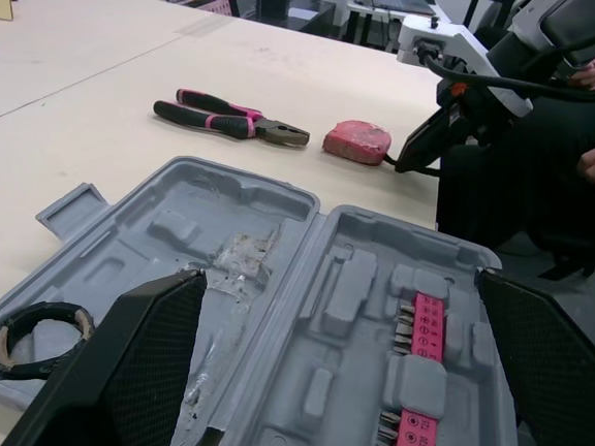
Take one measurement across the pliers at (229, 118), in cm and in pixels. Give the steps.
Real span ≈ 15.5 cm
Edge pixels: (159, 100), (308, 140)
Span in pixels = √((308 − 159)² + (140 − 100)²) = 154 px
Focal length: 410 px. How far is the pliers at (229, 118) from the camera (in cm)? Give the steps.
Distance = focal length × real span ÷ span in pixels = 410 × 15.5 ÷ 154 = 41.3 cm
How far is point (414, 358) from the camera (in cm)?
20.6
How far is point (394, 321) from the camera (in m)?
0.236
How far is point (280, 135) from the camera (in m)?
0.398
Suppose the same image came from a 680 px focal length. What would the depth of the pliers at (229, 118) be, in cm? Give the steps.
Distance = focal length × real span ÷ span in pixels = 680 × 15.5 ÷ 154 = 68.4 cm
